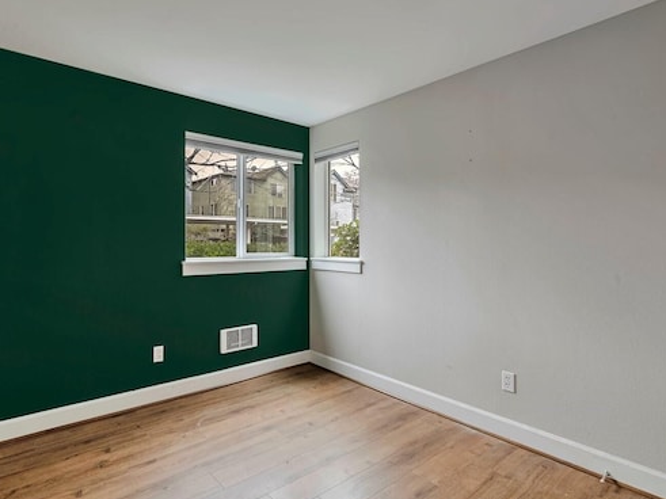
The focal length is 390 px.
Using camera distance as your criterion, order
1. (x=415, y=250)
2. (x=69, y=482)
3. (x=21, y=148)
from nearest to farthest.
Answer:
(x=69, y=482), (x=21, y=148), (x=415, y=250)

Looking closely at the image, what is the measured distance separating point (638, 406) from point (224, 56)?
2.91 m

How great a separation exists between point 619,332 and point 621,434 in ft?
1.65

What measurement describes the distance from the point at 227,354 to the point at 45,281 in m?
1.45

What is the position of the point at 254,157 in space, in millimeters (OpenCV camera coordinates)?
(-720, -827, 3499)

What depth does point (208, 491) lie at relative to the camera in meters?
1.86

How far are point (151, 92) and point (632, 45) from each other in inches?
114

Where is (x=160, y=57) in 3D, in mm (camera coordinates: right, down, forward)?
(-1072, -1189, 2349)

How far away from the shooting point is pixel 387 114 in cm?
315

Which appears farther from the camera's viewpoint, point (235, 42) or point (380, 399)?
point (380, 399)

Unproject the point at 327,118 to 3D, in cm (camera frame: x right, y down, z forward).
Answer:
(-6, -120, 359)

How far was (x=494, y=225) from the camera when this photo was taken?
100.0 inches

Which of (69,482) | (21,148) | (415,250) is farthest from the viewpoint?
(415,250)

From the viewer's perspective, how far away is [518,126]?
7.98 ft

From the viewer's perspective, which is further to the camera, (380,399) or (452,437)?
(380,399)

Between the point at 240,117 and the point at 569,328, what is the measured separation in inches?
111

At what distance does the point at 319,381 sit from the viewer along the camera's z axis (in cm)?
335

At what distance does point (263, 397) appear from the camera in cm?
297

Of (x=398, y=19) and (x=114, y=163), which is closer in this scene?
(x=398, y=19)

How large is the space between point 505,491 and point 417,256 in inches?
58.9

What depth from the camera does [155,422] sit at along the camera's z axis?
252 centimetres

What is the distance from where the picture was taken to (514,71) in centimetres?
243

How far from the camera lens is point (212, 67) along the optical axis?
2.50 meters
